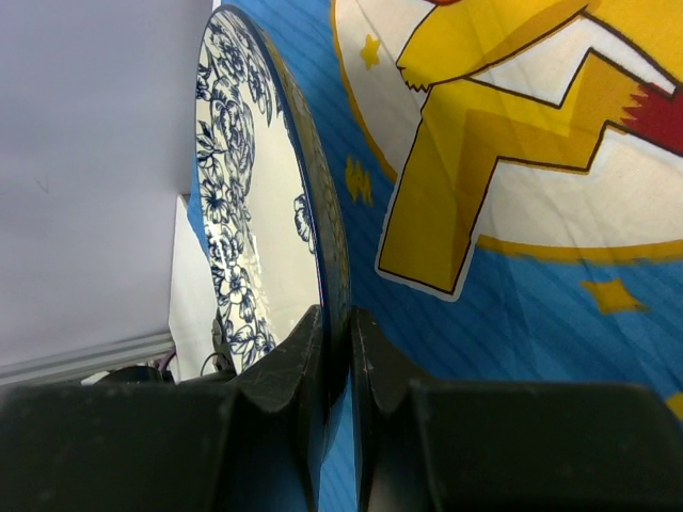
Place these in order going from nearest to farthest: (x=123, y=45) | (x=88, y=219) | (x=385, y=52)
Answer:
(x=385, y=52)
(x=123, y=45)
(x=88, y=219)

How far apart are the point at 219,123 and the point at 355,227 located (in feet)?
0.33

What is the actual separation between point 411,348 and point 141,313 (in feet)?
1.95

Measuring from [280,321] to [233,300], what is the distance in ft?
0.23

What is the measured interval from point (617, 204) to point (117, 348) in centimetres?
76.0

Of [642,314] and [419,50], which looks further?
[419,50]

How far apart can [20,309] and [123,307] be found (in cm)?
13.1

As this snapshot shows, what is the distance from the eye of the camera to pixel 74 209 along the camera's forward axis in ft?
1.68

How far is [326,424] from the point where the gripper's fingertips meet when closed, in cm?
4.1

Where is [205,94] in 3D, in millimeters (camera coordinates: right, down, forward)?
(-75, -90, 236)

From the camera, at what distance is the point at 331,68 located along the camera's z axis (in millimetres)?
238

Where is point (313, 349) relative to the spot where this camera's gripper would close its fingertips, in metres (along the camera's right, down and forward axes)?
(-0.006, 0.002, -0.048)

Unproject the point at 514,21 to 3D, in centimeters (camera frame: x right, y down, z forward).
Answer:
(6.2, -8.1, 14.5)

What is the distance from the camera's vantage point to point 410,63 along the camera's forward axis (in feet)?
0.62

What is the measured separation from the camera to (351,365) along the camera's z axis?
0.13m

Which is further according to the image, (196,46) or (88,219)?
(88,219)

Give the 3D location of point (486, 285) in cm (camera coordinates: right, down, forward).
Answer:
(5.9, 1.2, 16.8)

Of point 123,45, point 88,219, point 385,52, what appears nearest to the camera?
point 385,52

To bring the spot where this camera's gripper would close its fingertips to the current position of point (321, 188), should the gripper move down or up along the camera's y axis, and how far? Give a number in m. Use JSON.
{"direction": "up", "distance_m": 0.039}

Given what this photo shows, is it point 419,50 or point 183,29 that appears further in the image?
point 183,29

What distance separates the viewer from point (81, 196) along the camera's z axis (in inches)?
19.87

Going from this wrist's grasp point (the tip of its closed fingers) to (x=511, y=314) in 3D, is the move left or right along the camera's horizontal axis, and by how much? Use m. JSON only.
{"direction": "right", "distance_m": 0.066}

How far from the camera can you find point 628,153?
0.12m

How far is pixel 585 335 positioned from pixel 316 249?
3.77 inches

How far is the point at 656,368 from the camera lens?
122 millimetres

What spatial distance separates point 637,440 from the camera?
30mm

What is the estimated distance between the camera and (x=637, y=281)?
0.12 meters
